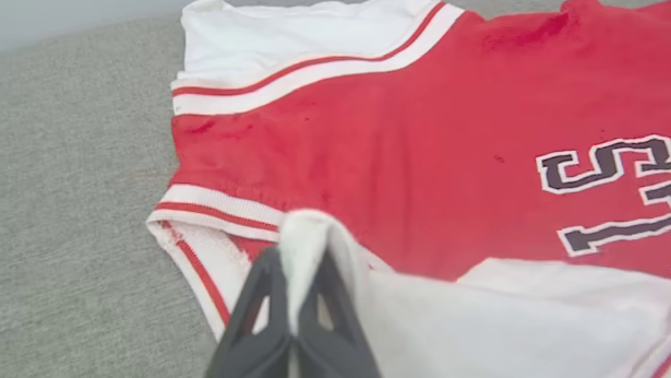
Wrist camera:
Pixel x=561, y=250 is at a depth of 21 cm.
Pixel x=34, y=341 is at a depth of 18 cm.
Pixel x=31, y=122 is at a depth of 26 cm.
